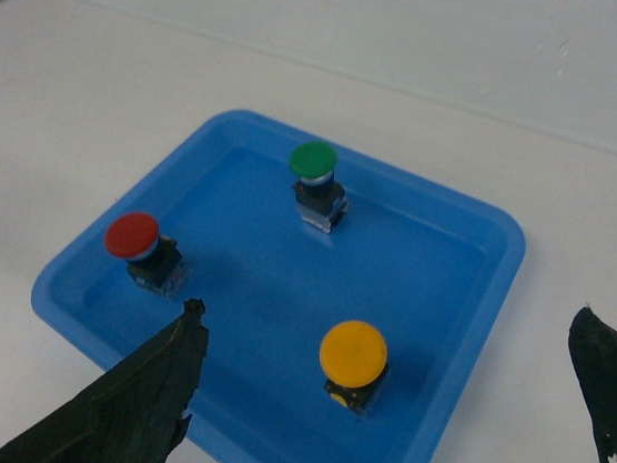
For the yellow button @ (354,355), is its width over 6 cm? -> no
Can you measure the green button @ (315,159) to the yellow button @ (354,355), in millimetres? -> about 157 mm
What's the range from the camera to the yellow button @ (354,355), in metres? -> about 0.249 m
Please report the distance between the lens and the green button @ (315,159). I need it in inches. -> about 13.4 in
